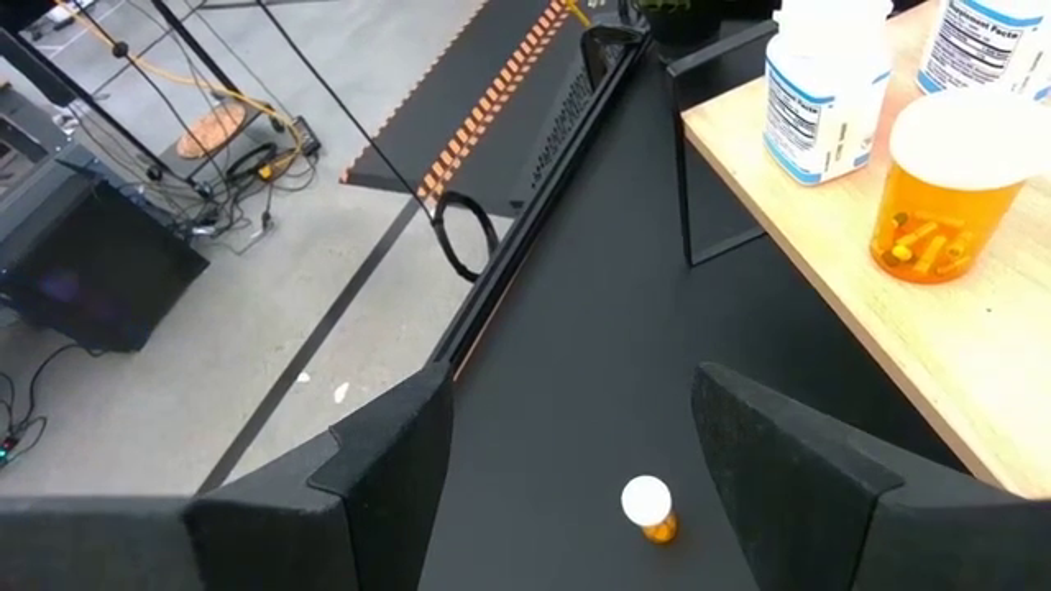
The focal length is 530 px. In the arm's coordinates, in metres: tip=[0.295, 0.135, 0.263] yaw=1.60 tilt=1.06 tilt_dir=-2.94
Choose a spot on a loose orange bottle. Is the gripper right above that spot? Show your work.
Loose orange bottle: pixel (647, 508)
Spot straight below the gripper: below the image
Gap right in the image ≈ -0.008 m
Gap up in the image ≈ 0.041 m
Image right, in the arm's axes = (cos(yaw), sin(yaw)) = (cos(1.60), sin(1.60)) = (-0.029, 1.000)
Image up, in the arm's axes = (-sin(yaw), cos(yaw)) = (-1.000, -0.029)
Move = gap right × image right + gap up × image up = -0.008 × (-0.029, 1.000) + 0.041 × (-1.000, -0.029) = (-0.041, -0.009) m
New position = tip + move = (0.295, 0.135) + (-0.041, -0.009) = (0.254, 0.126) m
Distance to move = √((-0.041)² + (-0.009)²) = 0.042 m
Lined up (within 0.02 m)? 0.042 ≥ 0.02, so no
